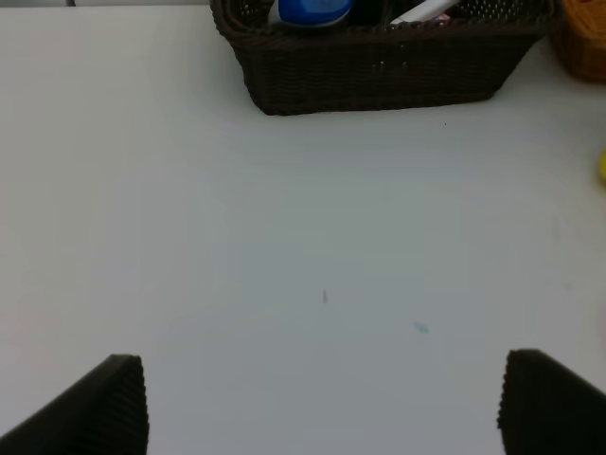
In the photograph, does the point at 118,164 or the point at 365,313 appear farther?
the point at 118,164

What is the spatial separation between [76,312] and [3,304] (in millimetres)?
52

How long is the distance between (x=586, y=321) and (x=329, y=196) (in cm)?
21.9

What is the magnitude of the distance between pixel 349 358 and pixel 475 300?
110 mm

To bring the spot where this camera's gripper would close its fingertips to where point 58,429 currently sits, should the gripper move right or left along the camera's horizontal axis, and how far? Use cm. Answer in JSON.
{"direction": "left", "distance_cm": 4.2}

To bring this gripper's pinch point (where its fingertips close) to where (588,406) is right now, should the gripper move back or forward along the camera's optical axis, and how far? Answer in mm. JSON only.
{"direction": "back", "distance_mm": 30}

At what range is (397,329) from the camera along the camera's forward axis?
0.42 meters

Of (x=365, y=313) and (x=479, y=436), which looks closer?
(x=479, y=436)

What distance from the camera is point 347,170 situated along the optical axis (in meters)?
0.51

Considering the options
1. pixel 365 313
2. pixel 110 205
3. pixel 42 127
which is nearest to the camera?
pixel 365 313

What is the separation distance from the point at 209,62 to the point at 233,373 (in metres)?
0.32

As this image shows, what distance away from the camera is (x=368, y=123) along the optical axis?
538 mm

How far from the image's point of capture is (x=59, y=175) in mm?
482

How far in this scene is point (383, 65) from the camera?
49.1cm

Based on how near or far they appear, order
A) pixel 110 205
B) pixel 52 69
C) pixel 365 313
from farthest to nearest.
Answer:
pixel 52 69
pixel 110 205
pixel 365 313

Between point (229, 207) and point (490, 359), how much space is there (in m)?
0.23

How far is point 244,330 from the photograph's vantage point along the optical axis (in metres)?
0.41

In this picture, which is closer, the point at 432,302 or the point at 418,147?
the point at 432,302

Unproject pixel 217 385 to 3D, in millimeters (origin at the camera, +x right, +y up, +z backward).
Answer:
(-61, -103, -388)

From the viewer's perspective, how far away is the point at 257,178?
0.49 m

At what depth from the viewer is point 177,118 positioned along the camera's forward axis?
1.731 ft

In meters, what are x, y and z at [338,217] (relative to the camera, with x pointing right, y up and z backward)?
(0.025, 0.012, -0.474)

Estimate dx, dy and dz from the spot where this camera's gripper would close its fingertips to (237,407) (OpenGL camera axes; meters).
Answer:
(-0.050, -0.086, -0.257)

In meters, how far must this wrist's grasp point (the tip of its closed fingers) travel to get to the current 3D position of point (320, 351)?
0.29

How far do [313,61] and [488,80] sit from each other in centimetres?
17.0

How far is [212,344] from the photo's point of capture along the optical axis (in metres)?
0.41

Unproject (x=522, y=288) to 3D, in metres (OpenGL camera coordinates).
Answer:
(0.165, -0.044, -0.445)
